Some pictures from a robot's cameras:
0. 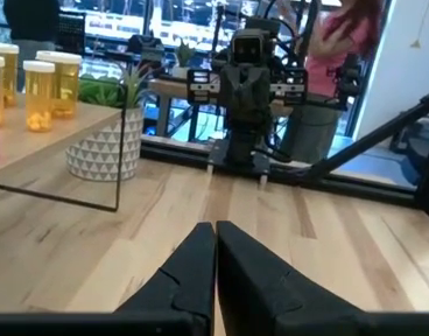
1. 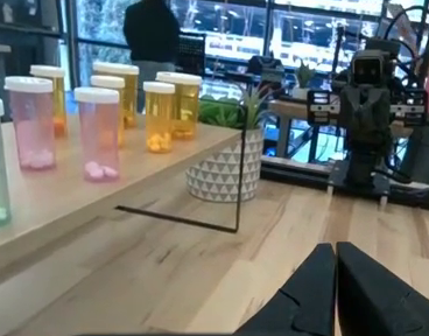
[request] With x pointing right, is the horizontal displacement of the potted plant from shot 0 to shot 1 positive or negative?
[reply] Positive
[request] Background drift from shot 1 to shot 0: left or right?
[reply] Left
